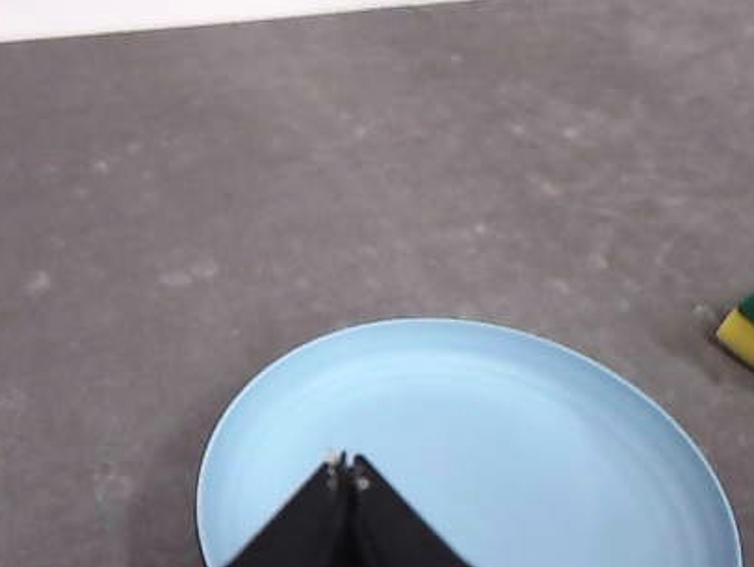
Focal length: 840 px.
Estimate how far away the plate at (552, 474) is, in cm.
32.9
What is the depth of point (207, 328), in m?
0.428
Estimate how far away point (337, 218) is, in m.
0.518
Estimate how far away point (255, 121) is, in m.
0.610
